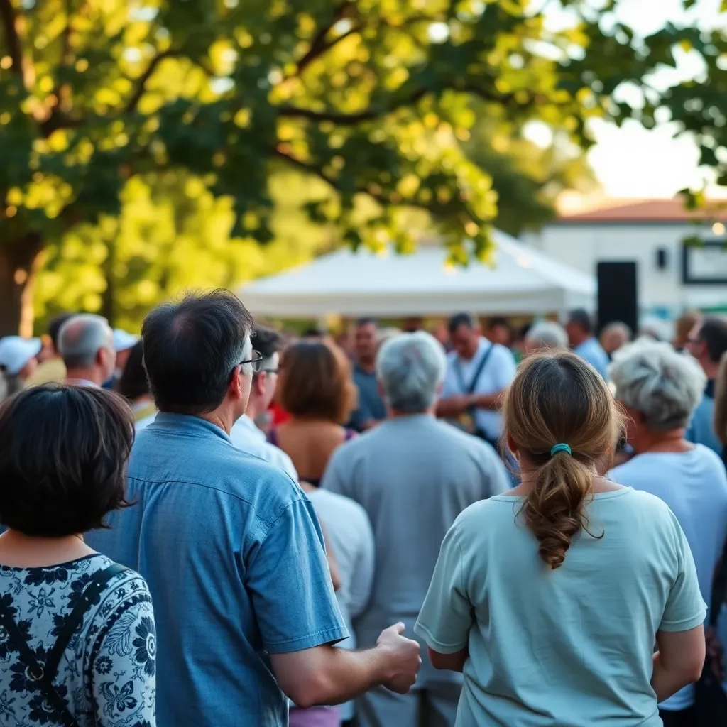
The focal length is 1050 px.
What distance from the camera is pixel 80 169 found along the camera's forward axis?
30.2 feet

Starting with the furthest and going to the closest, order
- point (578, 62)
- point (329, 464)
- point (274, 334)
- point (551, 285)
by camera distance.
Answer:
point (551, 285) > point (578, 62) > point (329, 464) > point (274, 334)

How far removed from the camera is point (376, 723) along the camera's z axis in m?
4.08

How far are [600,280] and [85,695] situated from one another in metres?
11.0

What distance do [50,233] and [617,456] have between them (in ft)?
20.4

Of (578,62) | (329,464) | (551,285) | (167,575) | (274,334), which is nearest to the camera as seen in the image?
(167,575)

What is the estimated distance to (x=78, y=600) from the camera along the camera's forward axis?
1.86 m

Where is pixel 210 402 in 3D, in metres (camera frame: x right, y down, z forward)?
(-0.34, 0.09, 2.32)

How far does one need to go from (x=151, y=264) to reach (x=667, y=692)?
29766 mm

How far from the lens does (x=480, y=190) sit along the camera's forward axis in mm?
12219

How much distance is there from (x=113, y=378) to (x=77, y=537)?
454cm

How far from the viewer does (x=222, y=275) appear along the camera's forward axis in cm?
3441

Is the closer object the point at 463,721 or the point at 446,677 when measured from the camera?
the point at 463,721

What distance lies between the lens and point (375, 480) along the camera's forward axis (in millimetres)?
4254

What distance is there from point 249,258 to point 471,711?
32954 mm

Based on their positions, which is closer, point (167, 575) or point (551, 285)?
point (167, 575)

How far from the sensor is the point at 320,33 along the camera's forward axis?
1168cm

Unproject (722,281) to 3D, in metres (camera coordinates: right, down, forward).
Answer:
(10.31, -2.36, 30.19)

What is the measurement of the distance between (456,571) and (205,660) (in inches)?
23.3

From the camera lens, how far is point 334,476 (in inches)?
169

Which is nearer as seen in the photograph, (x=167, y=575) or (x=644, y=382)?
(x=167, y=575)

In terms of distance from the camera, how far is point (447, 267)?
12.7m

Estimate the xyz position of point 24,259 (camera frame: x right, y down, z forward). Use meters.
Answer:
(-3.83, -1.17, 11.87)
